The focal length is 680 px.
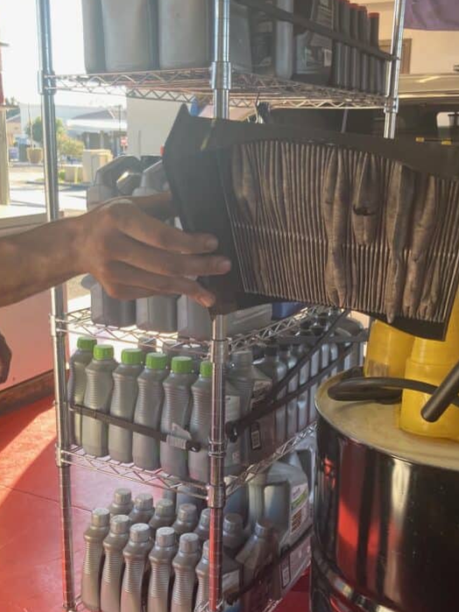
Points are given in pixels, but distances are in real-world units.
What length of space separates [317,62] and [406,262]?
1.00 meters

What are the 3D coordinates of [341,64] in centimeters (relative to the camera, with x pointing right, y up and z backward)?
(31, 67, -195)

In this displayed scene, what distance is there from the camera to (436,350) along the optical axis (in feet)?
3.78

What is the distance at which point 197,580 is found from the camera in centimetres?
165

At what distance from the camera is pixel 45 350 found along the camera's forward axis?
163 inches

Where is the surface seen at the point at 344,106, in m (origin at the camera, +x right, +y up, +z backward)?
(0.36, 0.62, -2.16)

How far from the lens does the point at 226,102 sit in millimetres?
1353

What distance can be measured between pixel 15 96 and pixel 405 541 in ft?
13.5

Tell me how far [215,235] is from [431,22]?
5063 millimetres

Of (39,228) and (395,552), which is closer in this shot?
(39,228)

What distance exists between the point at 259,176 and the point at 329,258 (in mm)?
162

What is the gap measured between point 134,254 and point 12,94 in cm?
388

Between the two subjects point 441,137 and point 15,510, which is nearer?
point 15,510

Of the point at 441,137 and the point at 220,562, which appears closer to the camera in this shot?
the point at 220,562

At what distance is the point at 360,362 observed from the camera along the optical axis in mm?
2342

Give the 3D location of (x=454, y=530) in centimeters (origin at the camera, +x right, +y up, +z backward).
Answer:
(34, -34, -100)

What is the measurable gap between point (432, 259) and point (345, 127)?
10.8ft

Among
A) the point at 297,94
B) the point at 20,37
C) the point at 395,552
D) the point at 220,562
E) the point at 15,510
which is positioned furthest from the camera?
the point at 20,37

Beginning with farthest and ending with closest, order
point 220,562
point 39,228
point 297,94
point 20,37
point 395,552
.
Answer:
point 20,37, point 297,94, point 220,562, point 395,552, point 39,228

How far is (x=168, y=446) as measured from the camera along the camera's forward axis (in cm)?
160

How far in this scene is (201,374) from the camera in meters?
1.62

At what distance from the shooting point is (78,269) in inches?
33.9

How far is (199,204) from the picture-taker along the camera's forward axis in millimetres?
1022
